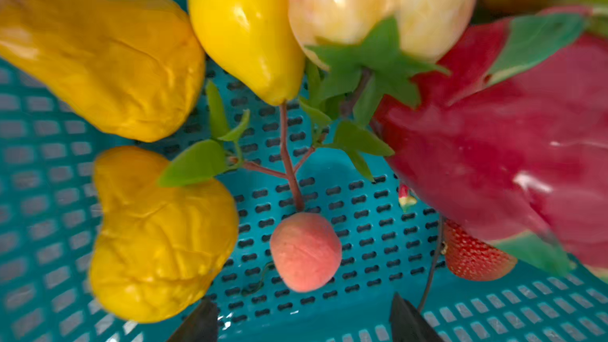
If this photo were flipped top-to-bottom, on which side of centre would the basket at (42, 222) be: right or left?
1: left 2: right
1
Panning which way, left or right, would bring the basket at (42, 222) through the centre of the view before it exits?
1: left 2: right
1
